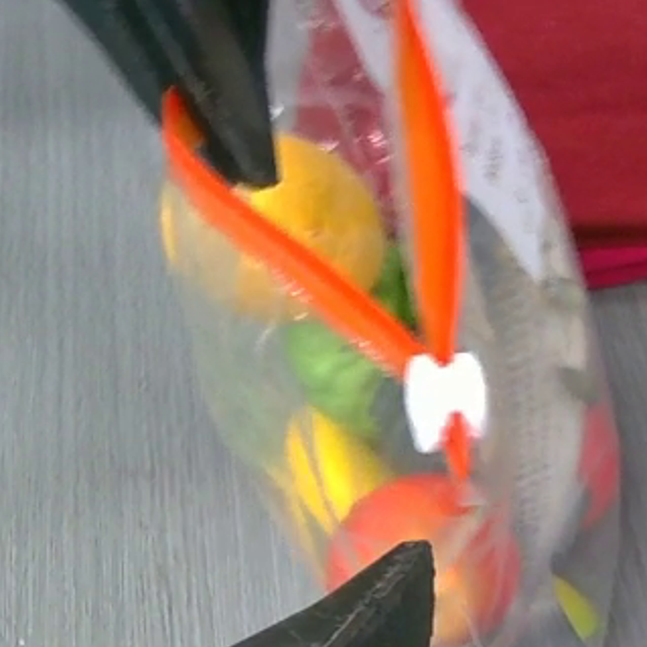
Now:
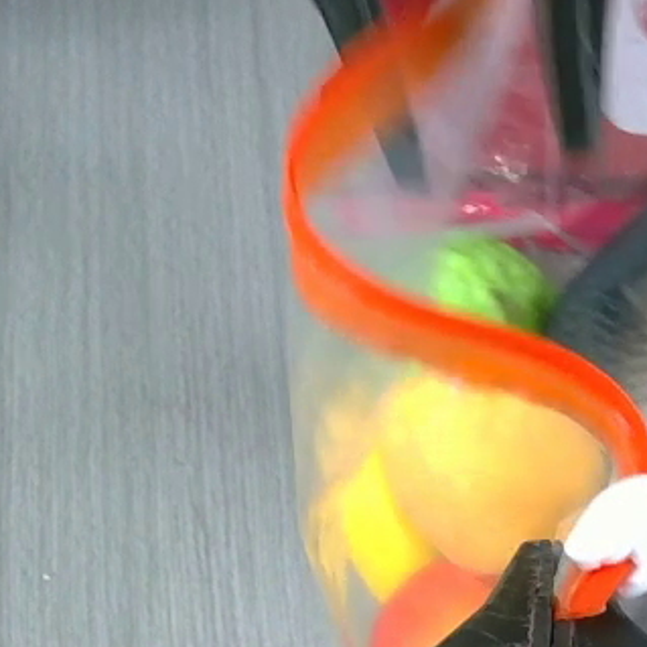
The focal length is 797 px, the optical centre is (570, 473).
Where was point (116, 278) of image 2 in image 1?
[88, 358]
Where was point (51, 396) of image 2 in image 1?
[28, 471]
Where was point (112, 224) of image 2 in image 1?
[84, 308]
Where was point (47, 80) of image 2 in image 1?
[28, 183]
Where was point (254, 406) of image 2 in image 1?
[213, 468]
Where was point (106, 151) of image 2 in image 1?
[79, 242]
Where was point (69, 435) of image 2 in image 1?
[44, 506]
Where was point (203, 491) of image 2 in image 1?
[166, 552]
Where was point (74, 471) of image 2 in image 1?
[48, 540]
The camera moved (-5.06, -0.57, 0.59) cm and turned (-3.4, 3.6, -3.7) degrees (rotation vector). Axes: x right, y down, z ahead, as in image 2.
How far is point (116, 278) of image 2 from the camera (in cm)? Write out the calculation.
In image 1: (88, 358)
Lens distortion: too large to triangulate
Depth by eye ≈ 38.1 cm
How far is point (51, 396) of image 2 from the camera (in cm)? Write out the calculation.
In image 1: (28, 471)
Lens distortion: too large to triangulate
Depth by eye ≈ 36.4 cm
